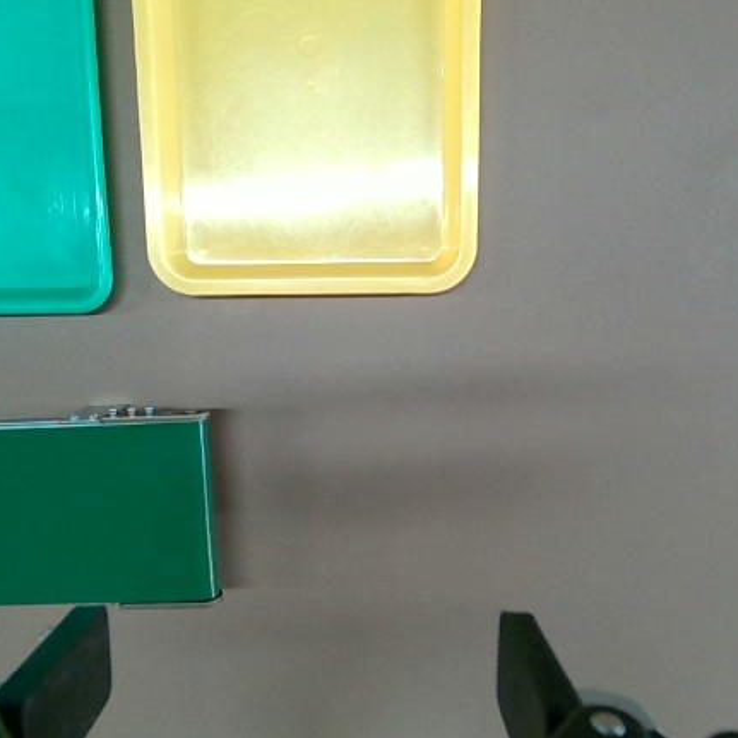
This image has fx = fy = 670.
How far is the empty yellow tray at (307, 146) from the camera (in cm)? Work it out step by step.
Actual span ~ 26.3 cm
Edges: (141, 135), (478, 135)
Span in the image = 478 - 141 = 337 px
Distance from the camera = focal length * actual span / span in the image = 670 * 26.3 / 337 = 52.3 cm
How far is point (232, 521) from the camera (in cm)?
59.6
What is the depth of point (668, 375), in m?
0.569
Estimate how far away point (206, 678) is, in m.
0.623
